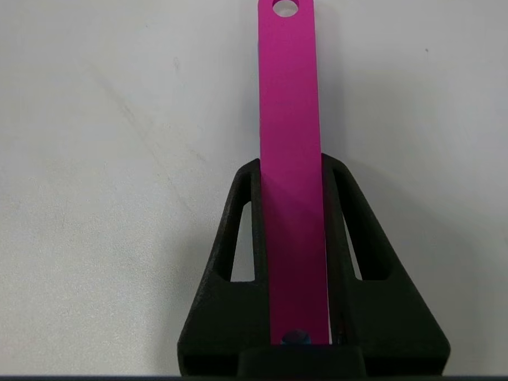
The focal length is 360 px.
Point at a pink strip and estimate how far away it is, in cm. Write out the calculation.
Location: (290, 119)
Edge pixels: (259, 165), (321, 162)
Span in pixels = √((321 - 259)² + (165 - 162)²) = 62 px
Real span ≈ 2.0 cm
Depth = focal length × real span / span in pixels = 360 × 2.0 / 62 = 11.6 cm
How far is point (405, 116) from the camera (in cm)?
13.3
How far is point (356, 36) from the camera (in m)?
0.139
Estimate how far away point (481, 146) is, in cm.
13.1
